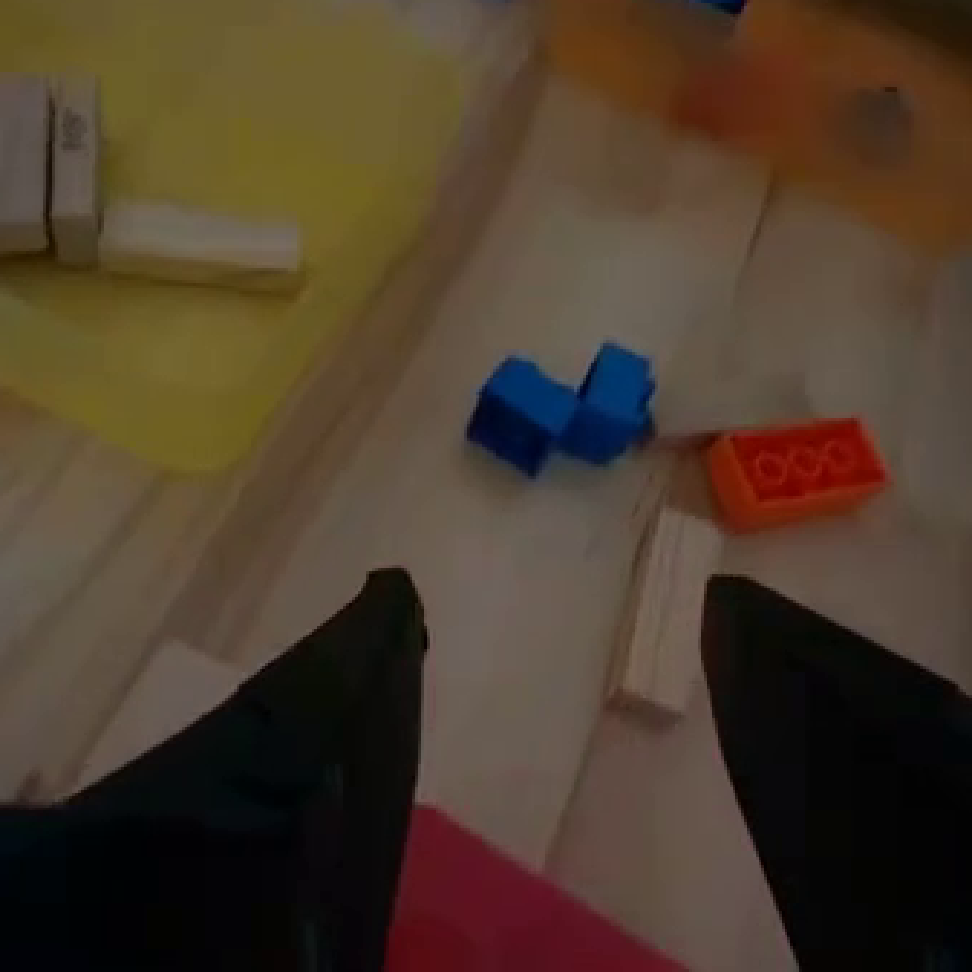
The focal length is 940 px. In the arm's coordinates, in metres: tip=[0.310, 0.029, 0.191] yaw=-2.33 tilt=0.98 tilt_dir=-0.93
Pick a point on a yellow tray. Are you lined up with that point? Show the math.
Yellow tray: pixel (281, 105)
Where the gripper would land if it went straight down: (356, 906)
Gap right in the image ≈ -0.063 m
Gap up in the image ≈ 0.310 m
Image right, in the arm's axes = (cos(yaw), sin(yaw)) = (cos(-2.33), sin(-2.33)) = (-0.688, -0.725)
Image up, in the arm's axes = (-sin(yaw), cos(yaw)) = (0.725, -0.688)
Move = gap right × image right + gap up × image up = -0.063 × (-0.688, -0.725) + 0.310 × (0.725, -0.688) = (0.268, -0.168) m
Target = tip + move = (0.310, 0.029) + (0.268, -0.168) = (0.578, -0.139) m
Length of the move = √(0.268² + (-0.168)²) = 0.316 m
Lined up (within 0.02 m)? 0.316 ≥ 0.02, so no
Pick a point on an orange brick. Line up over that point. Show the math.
Orange brick: pixel (800, 471)
Where the gripper would land if it went straight down: (356, 906)
Gap right in the image ≈ 0.150 m
Gap up in the image ≈ 0.151 m
Image right, in the arm's axes = (cos(yaw), sin(yaw)) = (cos(-2.33), sin(-2.33)) = (-0.688, -0.725)
Image up, in the arm's axes = (-sin(yaw), cos(yaw)) = (0.725, -0.688)
Move = gap right × image right + gap up × image up = 0.150 × (-0.688, -0.725) + 0.151 × (0.725, -0.688) = (0.006, -0.213) m
Target = tip + move = (0.310, 0.029) + (0.006, -0.213) = (0.316, -0.184) m
Length of the move = √(0.006² + (-0.213)²) = 0.213 m
Lined up before moving (within 0.02 m)? 0.213 ≥ 0.02, so no
